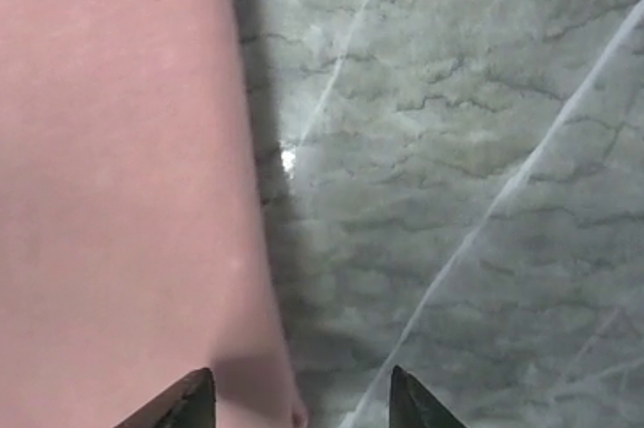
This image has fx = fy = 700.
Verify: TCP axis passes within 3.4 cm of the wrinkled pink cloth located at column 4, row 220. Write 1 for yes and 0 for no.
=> 0
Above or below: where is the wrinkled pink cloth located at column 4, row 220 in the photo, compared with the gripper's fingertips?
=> Above.
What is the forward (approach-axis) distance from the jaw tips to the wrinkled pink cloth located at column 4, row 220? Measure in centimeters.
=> Approx. 3.3 cm.
